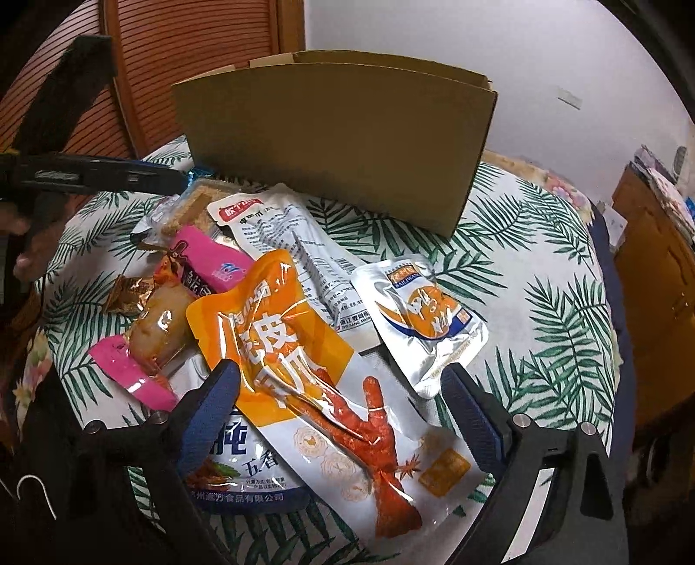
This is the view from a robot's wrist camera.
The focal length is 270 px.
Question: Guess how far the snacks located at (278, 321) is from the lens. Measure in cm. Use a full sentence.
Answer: The snacks located at (278, 321) has a depth from the camera of 12.4cm.

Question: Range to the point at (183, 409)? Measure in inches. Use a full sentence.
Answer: The depth of the point at (183, 409) is 2.8in.

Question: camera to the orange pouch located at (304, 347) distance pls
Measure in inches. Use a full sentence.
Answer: The depth of the orange pouch located at (304, 347) is 4.8in.

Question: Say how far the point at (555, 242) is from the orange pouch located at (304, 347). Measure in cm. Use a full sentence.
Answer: The 3D distance between the point at (555, 242) and the orange pouch located at (304, 347) comes to 26.9cm.

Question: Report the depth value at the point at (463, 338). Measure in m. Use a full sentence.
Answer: Along the camera's viewing axis, the point at (463, 338) is 0.150m out.

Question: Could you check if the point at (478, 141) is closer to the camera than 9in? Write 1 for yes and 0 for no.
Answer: 1

